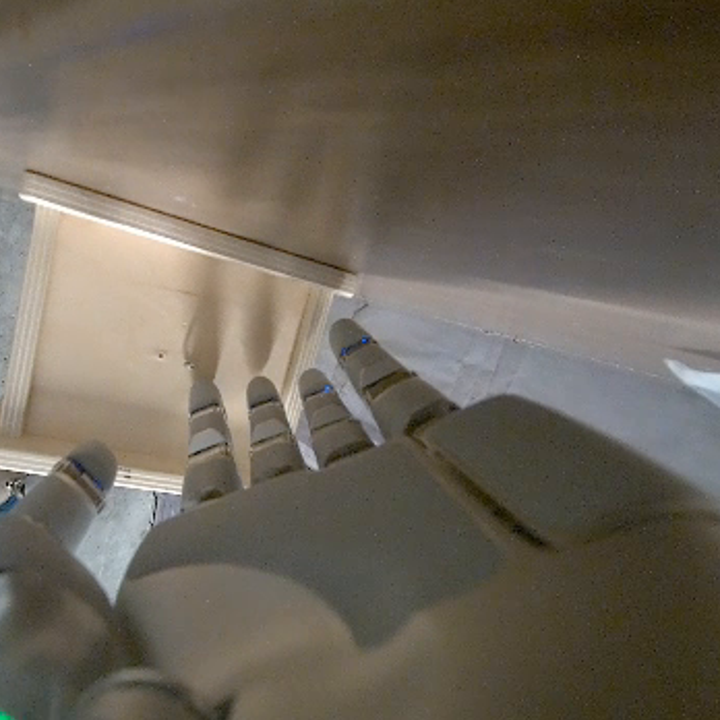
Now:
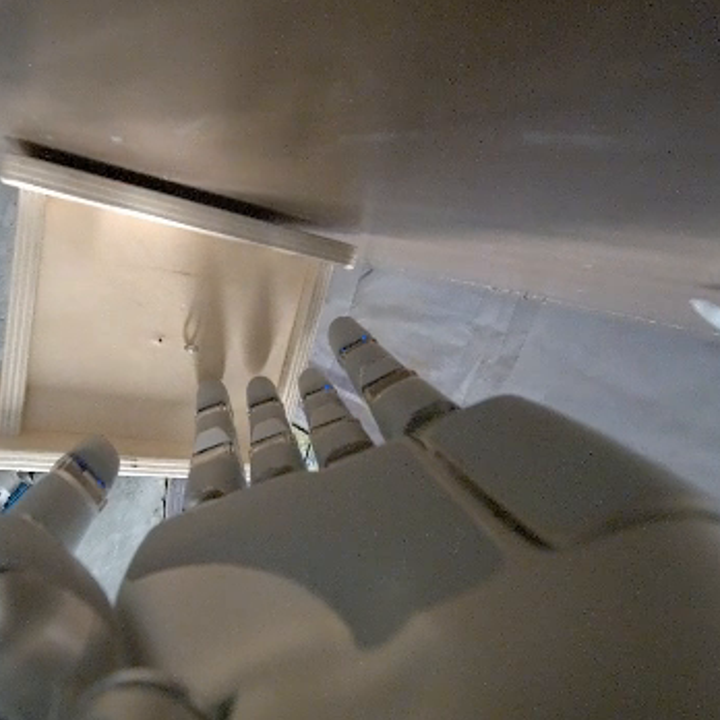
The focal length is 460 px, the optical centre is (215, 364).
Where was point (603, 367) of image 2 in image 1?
[584, 409]
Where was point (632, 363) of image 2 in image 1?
[611, 406]
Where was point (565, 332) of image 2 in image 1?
[550, 373]
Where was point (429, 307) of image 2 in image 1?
[420, 343]
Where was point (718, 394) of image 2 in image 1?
[692, 439]
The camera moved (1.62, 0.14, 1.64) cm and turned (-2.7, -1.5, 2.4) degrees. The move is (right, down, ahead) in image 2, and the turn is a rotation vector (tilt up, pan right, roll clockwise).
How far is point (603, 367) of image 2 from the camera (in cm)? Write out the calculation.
Match in image 1: (584, 409)
Lens distortion: small
Without the rotation = (584, 409) rotated by (2.7, 1.5, -2.4) degrees = (604, 372)
Disparity in y = 372 - 367 = 5 px, too small to triangulate
Depth by eye ~ 55.8 cm
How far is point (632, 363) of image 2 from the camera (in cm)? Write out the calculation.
Match in image 1: (611, 406)
Lens distortion: small
Without the rotation = (611, 406) rotated by (2.7, 1.5, -2.4) degrees = (632, 368)
Disparity in y = 368 - 363 = 5 px, too small to triangulate
Depth by eye ~ 54.0 cm
